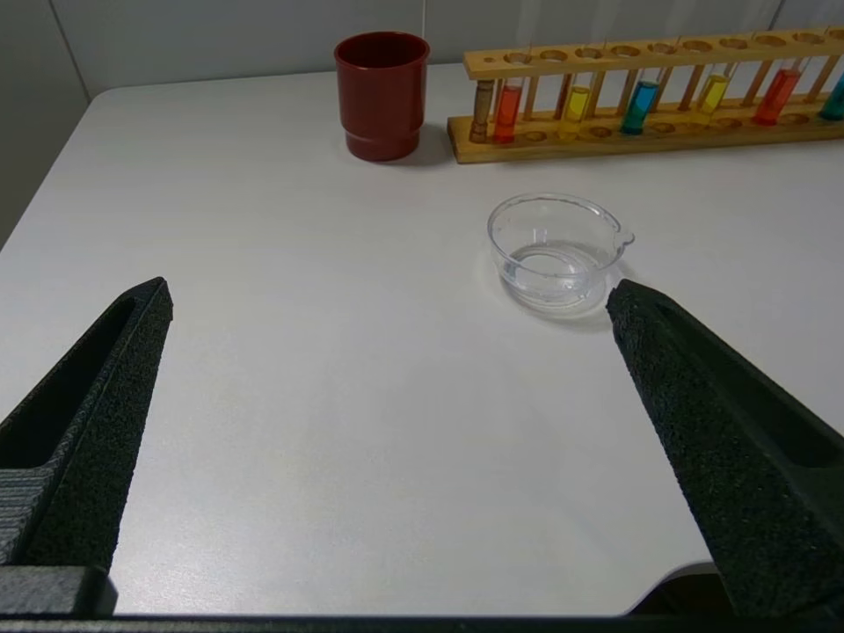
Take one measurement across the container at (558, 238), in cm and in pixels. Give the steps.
Real size ≈ 10.3 cm
Edges: (493, 211), (605, 282)
Size in the image = √((605 - 493)² + (282 - 211)²) = 133 px
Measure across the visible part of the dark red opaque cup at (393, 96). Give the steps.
Real size ≈ 7.4 cm
Edges: (338, 96), (424, 96)
Size in the image = 424 - 338 = 86 px
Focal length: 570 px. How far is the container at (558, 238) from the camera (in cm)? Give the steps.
Depth = focal length · real size / size in the image = 570 · 10.3 / 133 = 44.1 cm
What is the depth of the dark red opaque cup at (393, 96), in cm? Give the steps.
Depth = focal length · real size / size in the image = 570 · 7.4 / 86 = 49.0 cm
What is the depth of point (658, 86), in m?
0.477
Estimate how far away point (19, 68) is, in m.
0.658
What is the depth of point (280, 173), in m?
0.524
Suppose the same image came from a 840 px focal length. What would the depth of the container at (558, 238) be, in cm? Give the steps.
Depth = focal length · real size / size in the image = 840 · 10.3 / 133 = 65.1 cm
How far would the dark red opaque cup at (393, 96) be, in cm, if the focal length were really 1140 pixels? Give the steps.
Depth = focal length · real size / size in the image = 1140 · 7.4 / 86 = 98.1 cm
